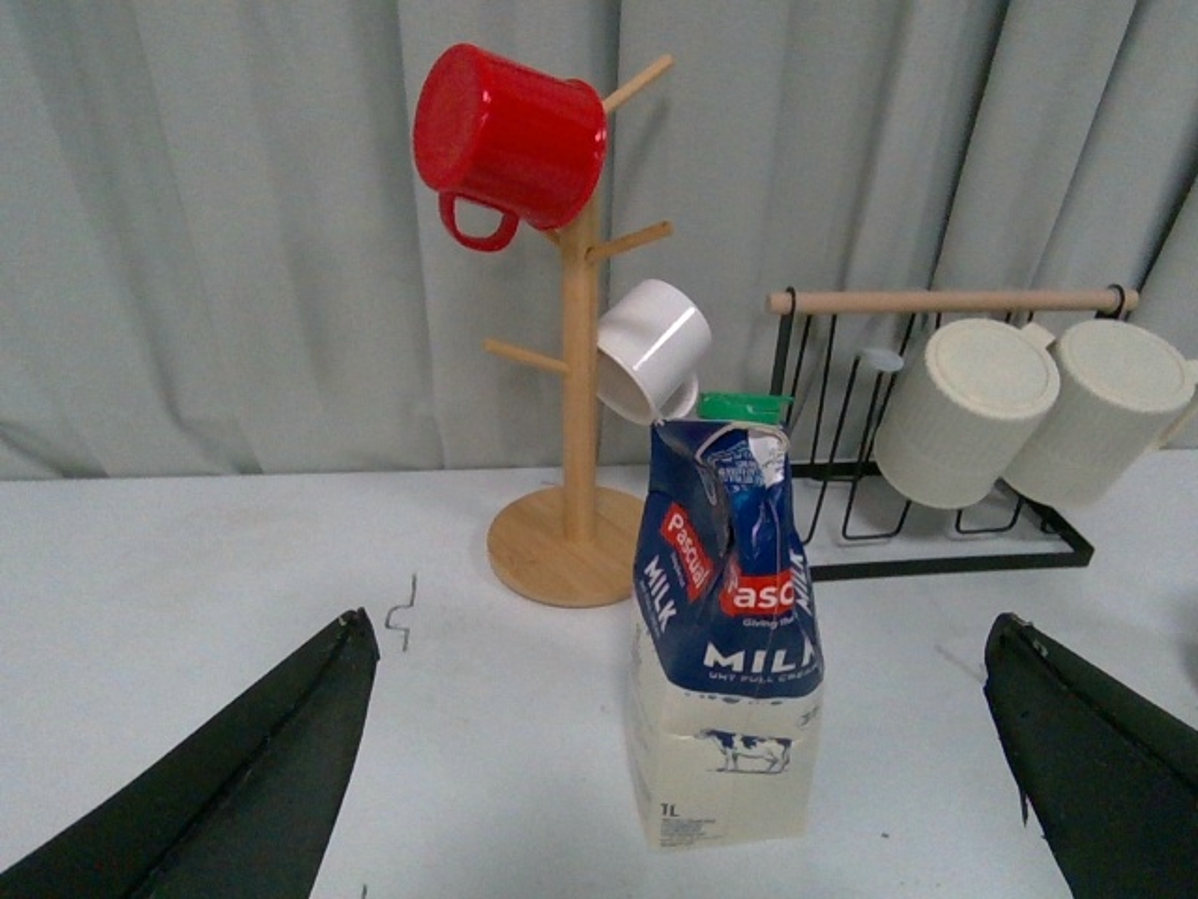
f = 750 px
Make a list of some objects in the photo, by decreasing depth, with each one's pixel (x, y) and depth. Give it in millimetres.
- black metal dish rack: [826, 465], 604 mm
- wooden mug tree: [571, 544], 508 mm
- white mug: [652, 343], 455 mm
- white mug: [955, 418], 415 mm
- white mug: [1125, 390], 415 mm
- red mug: [525, 143], 338 mm
- milk carton: [727, 665], 264 mm

